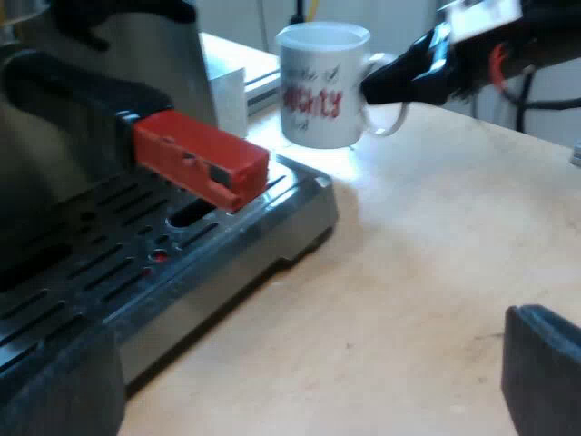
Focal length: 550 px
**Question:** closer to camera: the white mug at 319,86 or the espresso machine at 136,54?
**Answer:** espresso machine

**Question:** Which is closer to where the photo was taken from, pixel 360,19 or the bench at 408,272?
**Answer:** bench at 408,272

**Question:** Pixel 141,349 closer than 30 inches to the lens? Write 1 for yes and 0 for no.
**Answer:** 1

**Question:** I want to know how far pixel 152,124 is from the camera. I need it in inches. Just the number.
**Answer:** 7.4

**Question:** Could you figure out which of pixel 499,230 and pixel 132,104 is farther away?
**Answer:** pixel 499,230

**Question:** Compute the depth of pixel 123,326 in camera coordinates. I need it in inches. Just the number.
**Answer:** 12.0

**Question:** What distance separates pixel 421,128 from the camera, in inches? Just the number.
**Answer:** 25.1

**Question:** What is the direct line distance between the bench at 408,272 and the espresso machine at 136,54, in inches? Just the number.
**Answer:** 10.1

